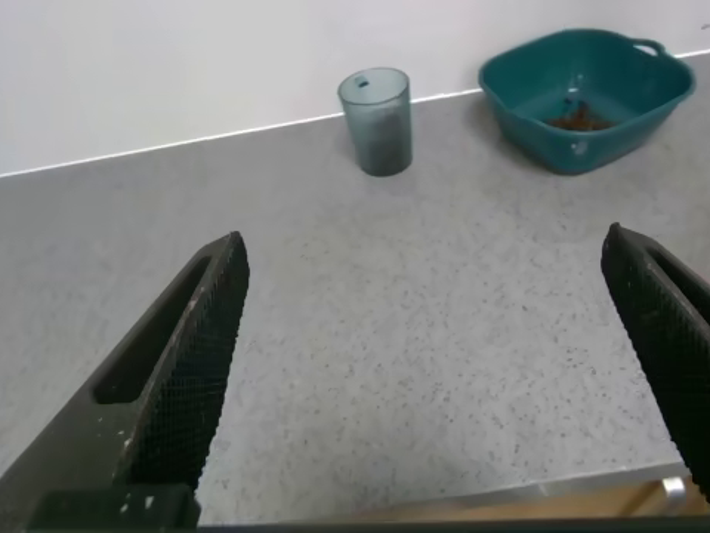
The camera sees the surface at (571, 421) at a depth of 0.368 m.
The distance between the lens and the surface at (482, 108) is 0.673 m.
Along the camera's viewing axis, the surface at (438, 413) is 0.394 m out.
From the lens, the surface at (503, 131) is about 0.590 m away.
